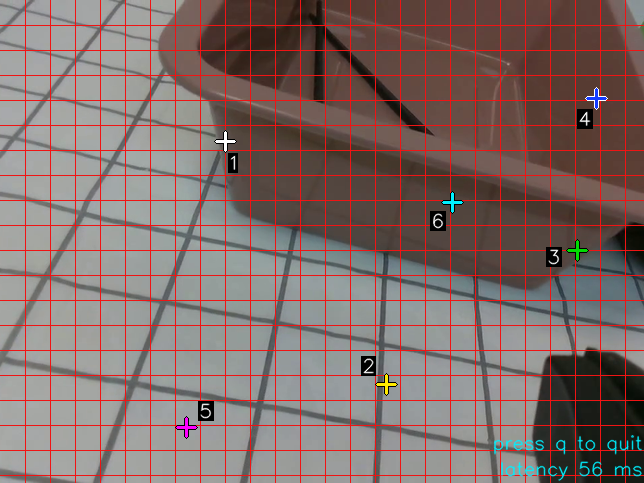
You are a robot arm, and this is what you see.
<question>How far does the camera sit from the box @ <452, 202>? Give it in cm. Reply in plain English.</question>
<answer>Relative to the camera, the box @ <452, 202> sits at a depth of 25.5 cm.</answer>
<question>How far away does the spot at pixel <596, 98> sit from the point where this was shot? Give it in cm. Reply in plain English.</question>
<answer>The photo places the spot at pixel <596, 98> at a depth of 33.9 cm.</answer>
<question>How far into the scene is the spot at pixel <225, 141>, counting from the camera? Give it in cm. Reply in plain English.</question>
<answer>Seen from the camera, the spot at pixel <225, 141> lies at a depth of 25.6 cm.</answer>
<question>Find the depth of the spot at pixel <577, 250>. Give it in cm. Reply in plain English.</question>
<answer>The spot at pixel <577, 250> has a depth from the camera of 26.9 cm.</answer>
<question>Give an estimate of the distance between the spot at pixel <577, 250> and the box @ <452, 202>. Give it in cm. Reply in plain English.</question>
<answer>Straight-line distance, the spot at pixel <577, 250> to the box @ <452, 202>: 6.5 cm.</answer>
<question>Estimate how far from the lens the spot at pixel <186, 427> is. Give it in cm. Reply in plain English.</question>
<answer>The z-distance from the camera to the spot at pixel <186, 427> is 22.2 cm.</answer>
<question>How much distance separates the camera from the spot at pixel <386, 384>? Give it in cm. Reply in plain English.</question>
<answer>From the viewpoint of this photo, the spot at pixel <386, 384> is 25.2 cm away.</answer>
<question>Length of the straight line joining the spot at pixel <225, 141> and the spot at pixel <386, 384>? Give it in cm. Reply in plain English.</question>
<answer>The distance of the spot at pixel <225, 141> from the spot at pixel <386, 384> is about 12.2 cm.</answer>
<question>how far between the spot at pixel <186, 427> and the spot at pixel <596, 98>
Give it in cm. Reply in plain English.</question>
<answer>The direct distance between the spot at pixel <186, 427> and the spot at pixel <596, 98> works out to 27.8 cm.</answer>
